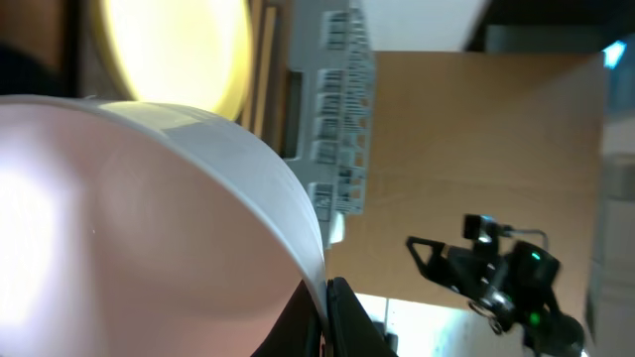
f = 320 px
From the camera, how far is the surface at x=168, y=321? 135 mm.
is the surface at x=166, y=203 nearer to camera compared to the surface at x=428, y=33 Yes.
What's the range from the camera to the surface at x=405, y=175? 1046 mm.
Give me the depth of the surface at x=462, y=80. 1010 mm.
